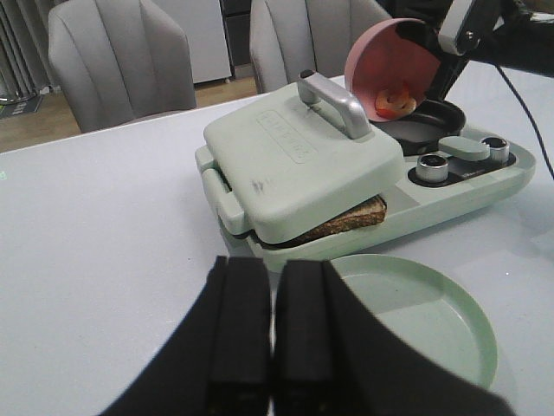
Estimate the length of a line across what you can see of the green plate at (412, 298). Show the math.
Actual size ≈ 15.3 cm
Opposite edges: (353, 255), (496, 362)
Size in pixels = √((496 - 353)² + (362 - 255)²) = 179 px
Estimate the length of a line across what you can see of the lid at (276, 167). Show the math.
Actual size ≈ 18.8 cm
Opposite edges: (210, 202), (366, 120)
Size in pixels = √((366 - 210)² + (202 - 120)²) = 176 px
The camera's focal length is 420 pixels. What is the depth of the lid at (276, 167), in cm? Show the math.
Distance = focal length × actual size / size in pixels = 420 × 18.8 / 176 = 44.9 cm
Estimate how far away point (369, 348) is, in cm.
7.4
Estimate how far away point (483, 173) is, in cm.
47.6
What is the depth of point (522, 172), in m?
0.47
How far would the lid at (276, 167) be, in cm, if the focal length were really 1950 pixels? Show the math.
Distance = focal length × actual size / size in pixels = 1950 × 18.8 / 176 = 208.3 cm
